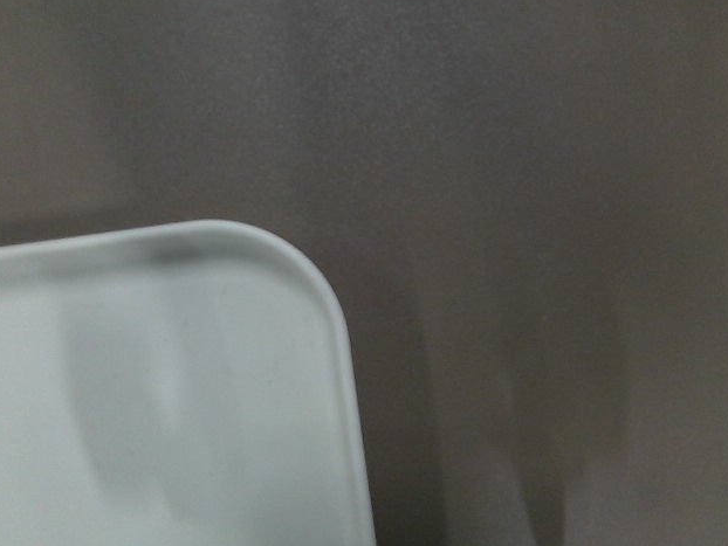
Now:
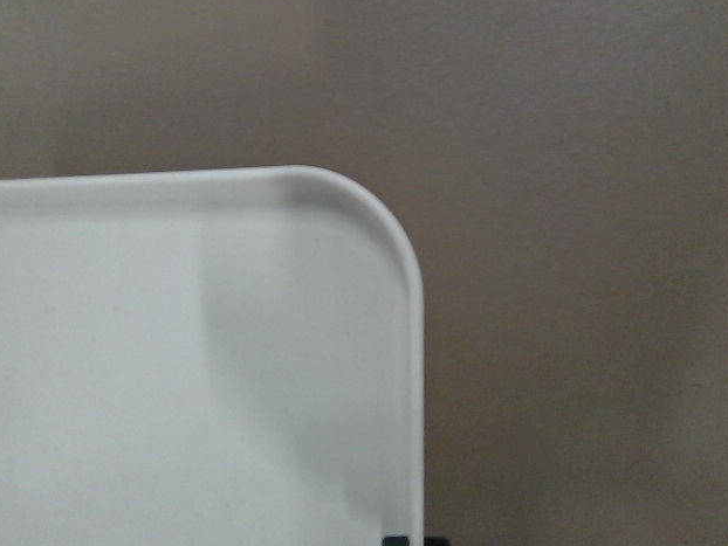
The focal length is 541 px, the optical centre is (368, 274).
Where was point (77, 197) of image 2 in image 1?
out of view
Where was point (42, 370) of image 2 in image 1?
out of view
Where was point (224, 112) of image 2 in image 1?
out of view
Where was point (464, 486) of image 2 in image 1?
out of view
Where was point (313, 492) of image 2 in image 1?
out of view
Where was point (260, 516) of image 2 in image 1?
out of view
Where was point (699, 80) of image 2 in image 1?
out of view
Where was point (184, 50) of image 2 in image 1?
out of view
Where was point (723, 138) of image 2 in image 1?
out of view
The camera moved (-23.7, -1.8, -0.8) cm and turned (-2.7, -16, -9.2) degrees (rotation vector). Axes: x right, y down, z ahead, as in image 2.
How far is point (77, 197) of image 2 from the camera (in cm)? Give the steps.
Same point in image 1: out of view, so can't triangulate
Depth: about 20.0 cm
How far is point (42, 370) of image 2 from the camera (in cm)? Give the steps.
Same point in image 1: out of view, so can't triangulate
Depth: about 20.2 cm
